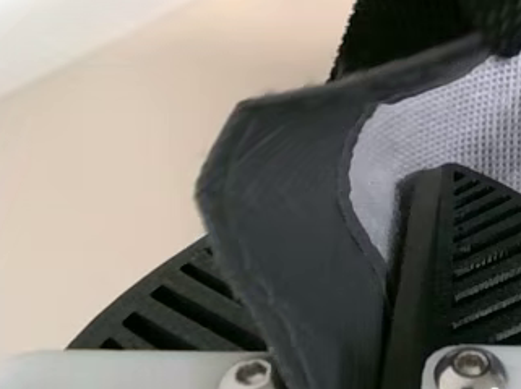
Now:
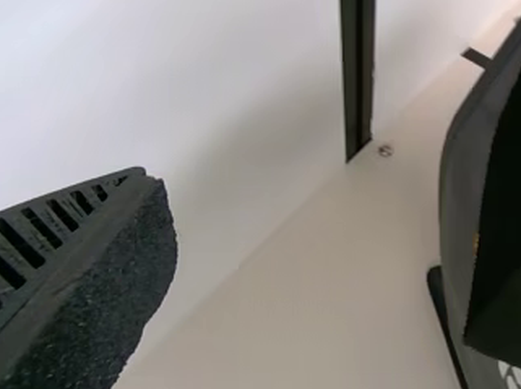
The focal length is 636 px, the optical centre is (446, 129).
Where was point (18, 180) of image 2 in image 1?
out of view
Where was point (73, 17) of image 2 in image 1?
out of view
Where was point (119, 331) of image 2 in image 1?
on the gripper
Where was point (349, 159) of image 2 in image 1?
out of view
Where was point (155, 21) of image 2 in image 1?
out of view
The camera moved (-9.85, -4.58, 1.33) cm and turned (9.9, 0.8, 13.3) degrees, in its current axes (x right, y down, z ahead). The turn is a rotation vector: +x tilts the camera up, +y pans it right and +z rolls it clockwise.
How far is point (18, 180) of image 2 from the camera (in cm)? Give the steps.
In image 1: out of view, so can't triangulate
Depth by eye ≈ 30.4 cm
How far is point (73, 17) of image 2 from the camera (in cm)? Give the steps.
In image 1: out of view, so can't triangulate
Depth by eye ≈ 28.5 cm
